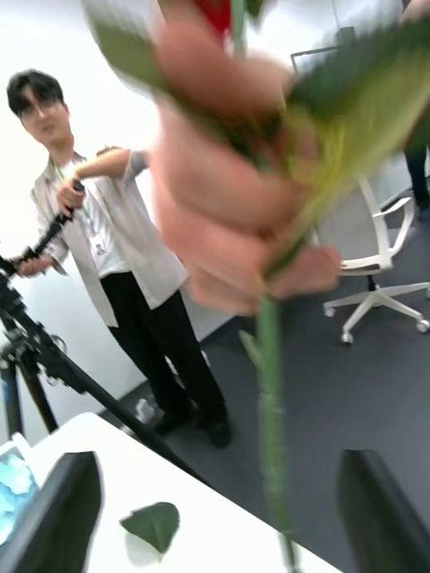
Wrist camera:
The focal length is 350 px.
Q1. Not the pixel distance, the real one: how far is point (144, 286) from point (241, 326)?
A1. Approximately 1.46 metres.

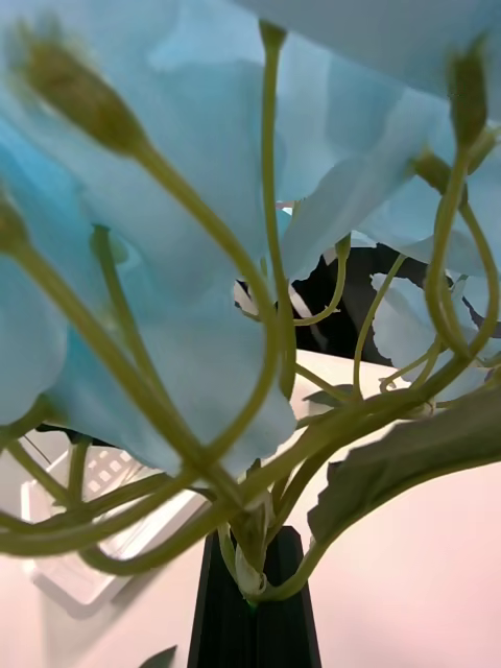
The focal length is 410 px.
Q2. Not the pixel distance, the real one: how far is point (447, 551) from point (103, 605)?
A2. Approximately 0.42 metres.

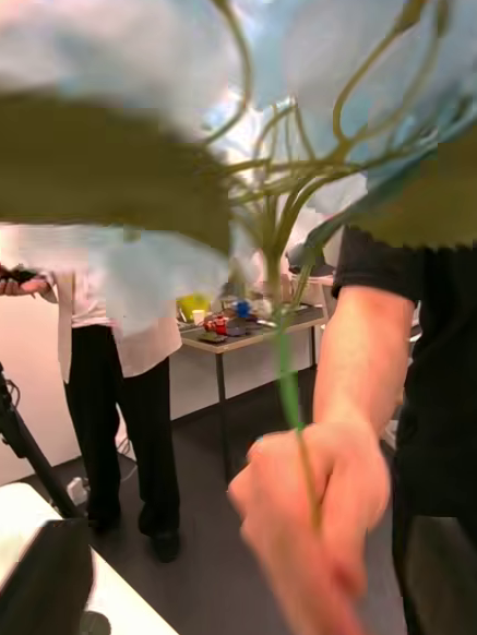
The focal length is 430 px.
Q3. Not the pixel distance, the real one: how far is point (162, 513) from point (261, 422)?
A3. Approximately 1.10 metres.

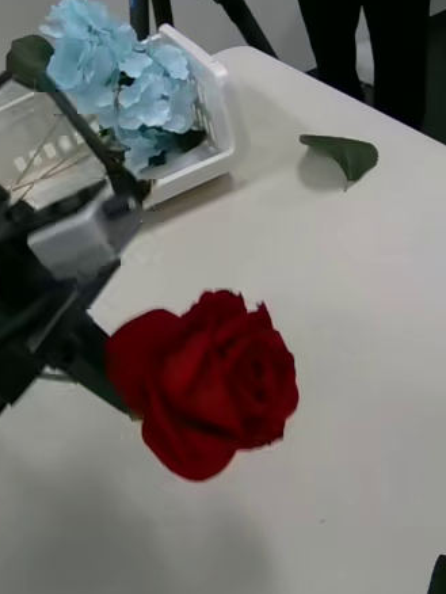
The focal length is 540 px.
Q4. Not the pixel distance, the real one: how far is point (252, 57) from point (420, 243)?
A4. Approximately 0.56 metres.

